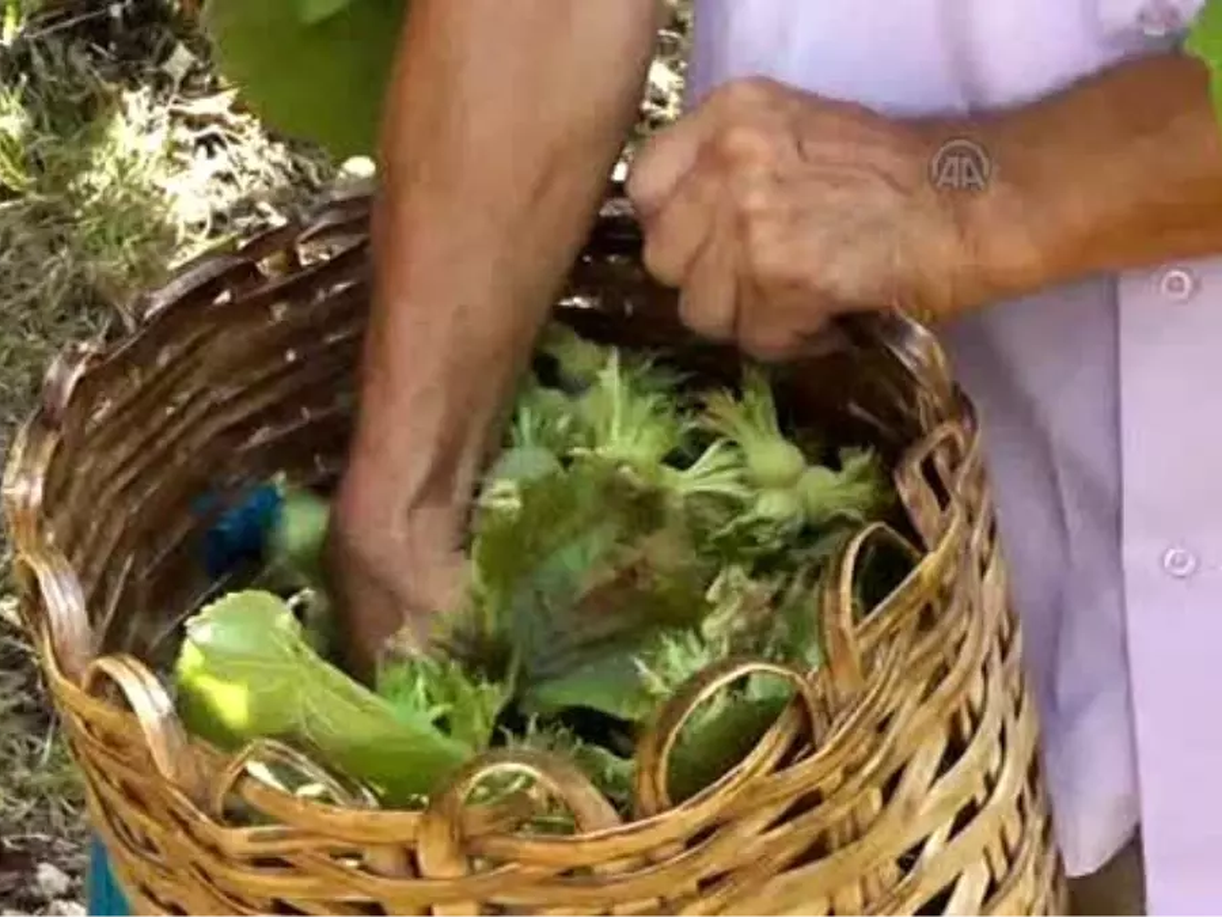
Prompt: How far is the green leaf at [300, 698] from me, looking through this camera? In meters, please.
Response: 1.58 m

